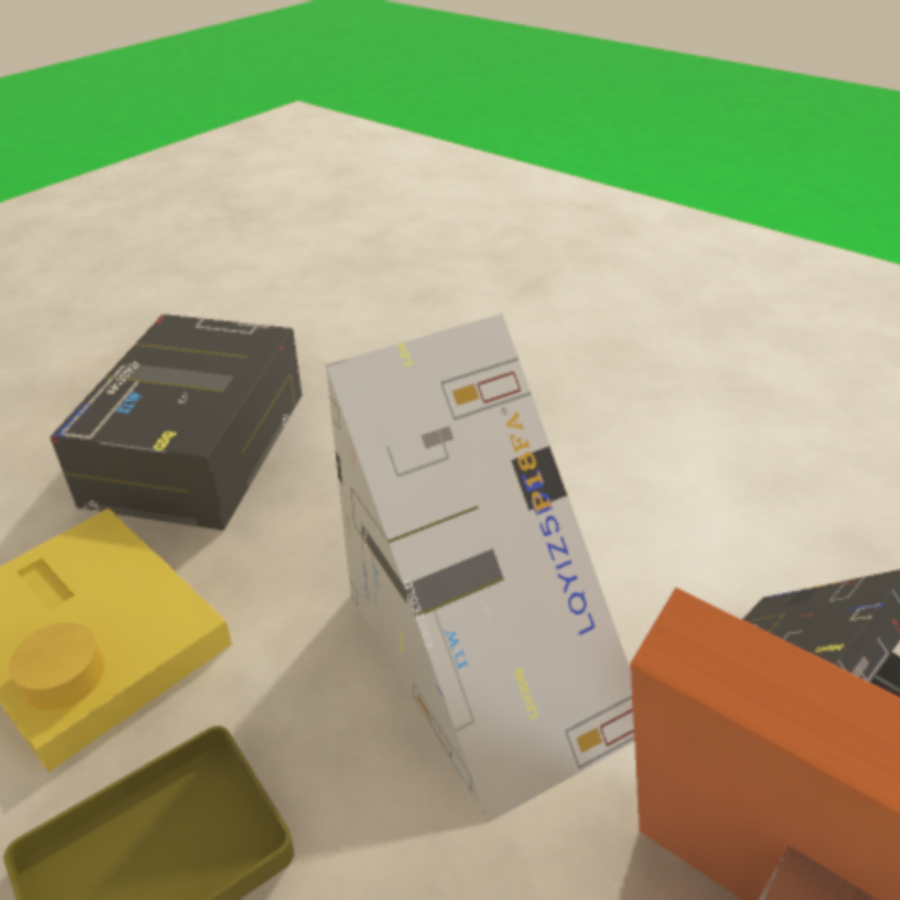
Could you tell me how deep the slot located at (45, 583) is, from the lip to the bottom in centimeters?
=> Approx. 0.4cm
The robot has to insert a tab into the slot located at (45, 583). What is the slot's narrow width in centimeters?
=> Approx. 1.4cm
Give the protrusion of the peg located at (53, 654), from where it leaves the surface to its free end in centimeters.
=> Approx. 1.6cm
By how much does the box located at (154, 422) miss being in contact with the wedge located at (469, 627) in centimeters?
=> Approx. 9.1cm
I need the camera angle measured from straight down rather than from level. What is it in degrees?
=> Approx. 51°
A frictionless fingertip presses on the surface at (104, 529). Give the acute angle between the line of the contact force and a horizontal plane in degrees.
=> Approx. 90°
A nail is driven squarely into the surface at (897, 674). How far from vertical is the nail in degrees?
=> Approx. 0°
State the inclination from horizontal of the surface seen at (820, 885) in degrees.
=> Approx. 0°
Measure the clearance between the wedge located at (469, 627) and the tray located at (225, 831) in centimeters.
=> Approx. 7.6cm
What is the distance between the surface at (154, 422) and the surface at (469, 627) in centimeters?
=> Approx. 22.7cm
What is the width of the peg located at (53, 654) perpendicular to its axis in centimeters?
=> Approx. 3.7cm
